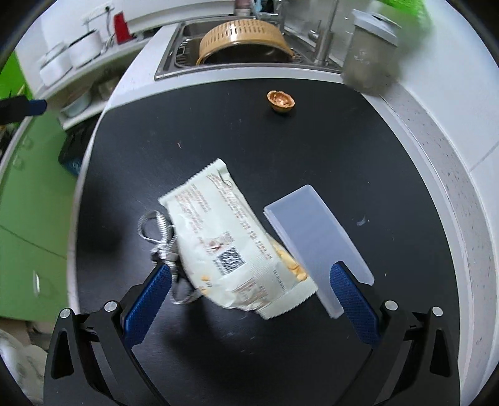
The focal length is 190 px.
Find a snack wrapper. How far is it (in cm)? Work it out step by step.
Pixel: (229, 258)
Endpoints: (190, 280), (262, 226)
Size in the image = sqrt((262 - 190)**2 + (280 - 226)**2) = 90 px
True size ~ 6.1 cm
Depth = focal length * true size / size in the image = 190 * 6.1 / 90 = 12.9 cm
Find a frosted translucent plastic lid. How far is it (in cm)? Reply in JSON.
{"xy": [302, 220], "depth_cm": 15.4}
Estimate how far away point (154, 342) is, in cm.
11.1
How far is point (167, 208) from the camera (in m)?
0.132
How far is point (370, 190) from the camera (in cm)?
18.0
